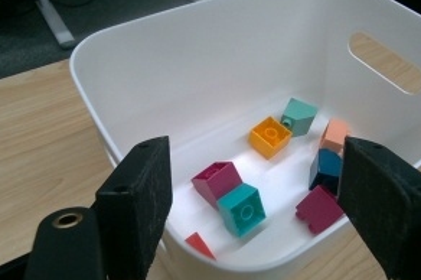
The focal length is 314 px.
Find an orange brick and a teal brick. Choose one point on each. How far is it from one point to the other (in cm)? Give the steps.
Orange brick: at (268, 135), depth ≈ 32.9 cm
Teal brick: at (241, 210), depth ≈ 25.7 cm
Difference across the image ≈ 7.1 cm
Depth difference = 32.9 - 25.7 = 7.2 cm
Total distance = sqrt(difference across the image^2 + depth difference^2) = sqrt(7.1^2 + 7.2^2) = 10.1 cm
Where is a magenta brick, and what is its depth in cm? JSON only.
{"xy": [218, 182], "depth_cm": 27.0}
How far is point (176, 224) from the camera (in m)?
0.275
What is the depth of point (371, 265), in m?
0.274
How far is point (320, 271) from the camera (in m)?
0.267
